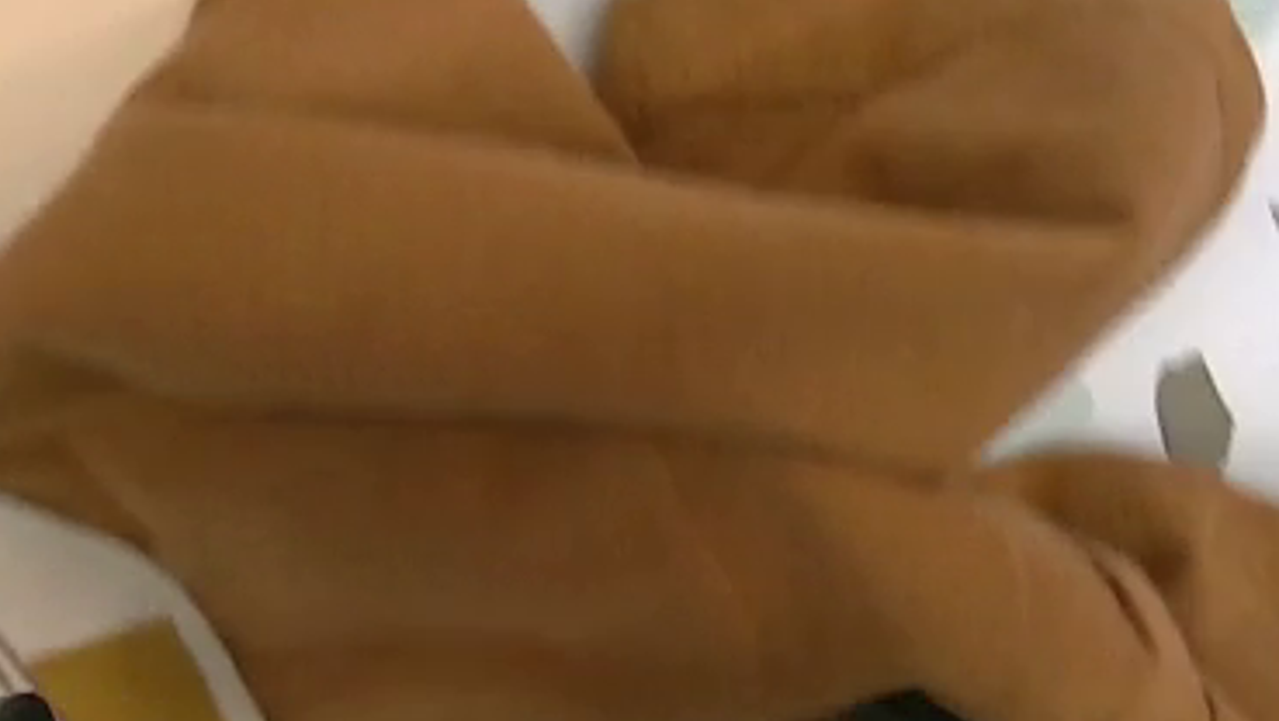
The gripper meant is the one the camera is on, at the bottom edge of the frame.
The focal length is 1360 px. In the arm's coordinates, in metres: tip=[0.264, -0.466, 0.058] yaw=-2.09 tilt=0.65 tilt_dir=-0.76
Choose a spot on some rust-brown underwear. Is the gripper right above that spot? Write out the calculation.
Rust-brown underwear: at (584, 452)
Spot straight below the gripper: (457, 715)
Error right in the image ≈ 0.008 m
Error up in the image ≈ 0.034 m
Image right, in the arm's axes = (cos(yaw), sin(yaw)) = (cos(-2.09), sin(-2.09)) = (-0.496, -0.868)
Image up, in the arm's axes = (-sin(yaw), cos(yaw)) = (0.868, -0.496)
Move = error right * image right + error up * image up = 0.008 * (-0.496, -0.868) + 0.034 * (0.868, -0.496) = (0.026, -0.024) m
Target = tip + move = (0.264, -0.466) + (0.026, -0.024) = (0.290, -0.490) m
Distance to move = sqrt(0.026^2 + (-0.024)^2) = 0.035 m
Lined up (within 0.02 m)? 0.035 >= 0.02, so no
